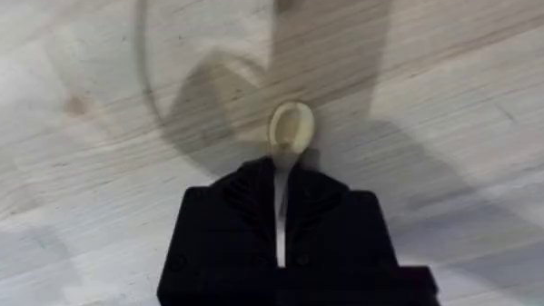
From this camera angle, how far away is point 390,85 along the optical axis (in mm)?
183

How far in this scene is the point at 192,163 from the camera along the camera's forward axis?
0.210 meters

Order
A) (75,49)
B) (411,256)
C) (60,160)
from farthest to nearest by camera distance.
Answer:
(411,256) > (60,160) > (75,49)

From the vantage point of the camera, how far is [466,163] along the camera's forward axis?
0.663 ft

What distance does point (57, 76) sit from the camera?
0.189 metres

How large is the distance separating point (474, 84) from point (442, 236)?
106 millimetres

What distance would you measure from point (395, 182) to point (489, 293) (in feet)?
0.418

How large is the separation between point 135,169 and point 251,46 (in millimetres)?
108

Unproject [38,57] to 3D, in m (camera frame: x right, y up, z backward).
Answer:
(-0.129, 0.053, -0.185)

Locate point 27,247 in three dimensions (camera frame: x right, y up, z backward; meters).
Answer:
(-0.178, -0.069, -0.246)

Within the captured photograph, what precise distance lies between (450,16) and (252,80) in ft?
0.352

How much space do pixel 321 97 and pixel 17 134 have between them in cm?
18.7

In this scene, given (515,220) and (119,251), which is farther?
(119,251)

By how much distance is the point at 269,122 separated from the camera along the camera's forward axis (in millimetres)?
195

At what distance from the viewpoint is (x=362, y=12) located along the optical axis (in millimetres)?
167

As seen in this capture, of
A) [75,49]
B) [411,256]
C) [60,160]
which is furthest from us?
[411,256]

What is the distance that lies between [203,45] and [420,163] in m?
0.145

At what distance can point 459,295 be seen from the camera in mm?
250

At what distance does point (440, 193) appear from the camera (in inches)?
8.35

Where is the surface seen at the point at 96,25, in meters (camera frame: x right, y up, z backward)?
(-0.093, 0.068, -0.176)

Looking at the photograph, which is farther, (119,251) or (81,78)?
(119,251)

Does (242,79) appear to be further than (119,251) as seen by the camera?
No

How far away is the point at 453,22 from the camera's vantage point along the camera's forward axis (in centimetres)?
16.7
